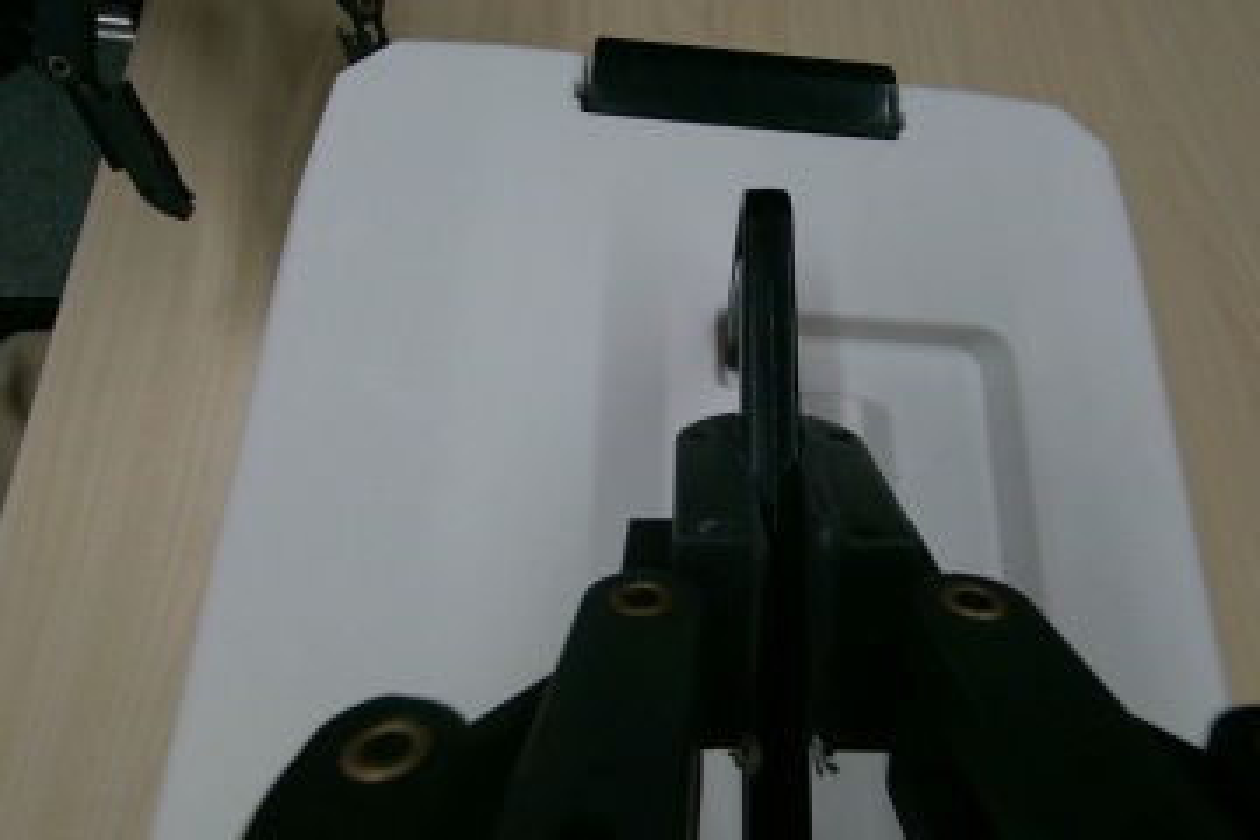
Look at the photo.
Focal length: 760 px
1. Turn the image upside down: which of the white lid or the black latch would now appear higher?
the white lid
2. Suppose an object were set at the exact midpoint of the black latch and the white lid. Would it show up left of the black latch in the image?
yes
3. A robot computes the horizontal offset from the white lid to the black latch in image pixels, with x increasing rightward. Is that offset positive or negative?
positive
